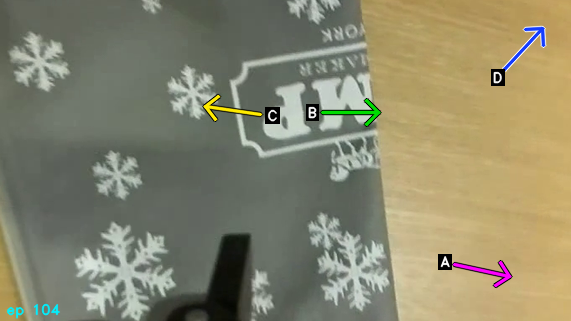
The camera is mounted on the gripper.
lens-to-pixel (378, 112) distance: 31.3 cm
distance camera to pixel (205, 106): 28.3 cm
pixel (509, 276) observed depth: 35.4 cm
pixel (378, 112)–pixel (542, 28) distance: 10.5 cm
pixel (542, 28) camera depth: 33.3 cm
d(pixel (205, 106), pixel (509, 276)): 20.4 cm
